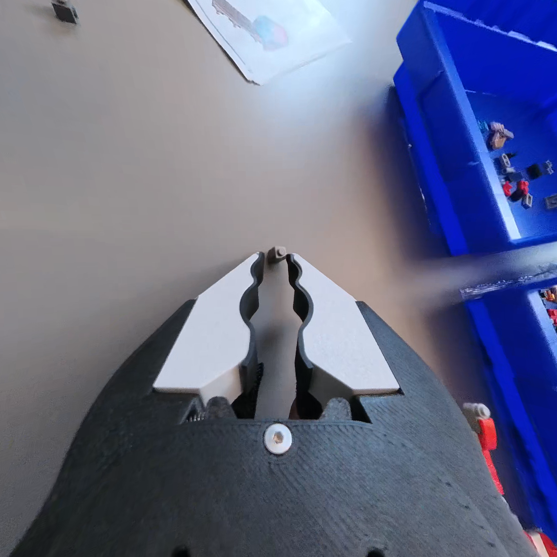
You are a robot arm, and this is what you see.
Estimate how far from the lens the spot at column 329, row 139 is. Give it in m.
0.197 metres from the camera.

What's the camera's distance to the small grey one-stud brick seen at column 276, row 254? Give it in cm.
15.1 centimetres, roughly.

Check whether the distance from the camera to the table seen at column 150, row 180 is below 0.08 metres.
no

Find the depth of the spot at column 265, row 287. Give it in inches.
Roughly 6.1 inches from the viewpoint.

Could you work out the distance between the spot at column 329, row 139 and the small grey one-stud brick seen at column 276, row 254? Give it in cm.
My estimate is 12.0 centimetres.

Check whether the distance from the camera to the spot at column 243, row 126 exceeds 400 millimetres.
no

